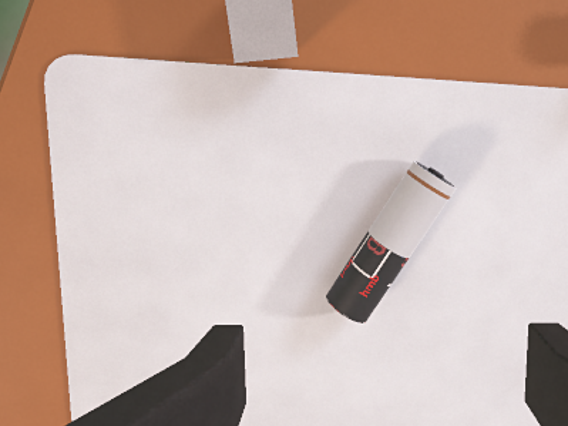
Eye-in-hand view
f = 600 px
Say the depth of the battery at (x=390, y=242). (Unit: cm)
24.1 centimeters

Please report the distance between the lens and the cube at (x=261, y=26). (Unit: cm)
21.3 centimeters

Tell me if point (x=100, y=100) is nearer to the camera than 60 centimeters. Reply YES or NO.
YES

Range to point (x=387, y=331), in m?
0.276 meters

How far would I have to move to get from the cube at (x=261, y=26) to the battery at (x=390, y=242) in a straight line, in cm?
9.7 centimeters

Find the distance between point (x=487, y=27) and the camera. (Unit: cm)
23.7 centimeters

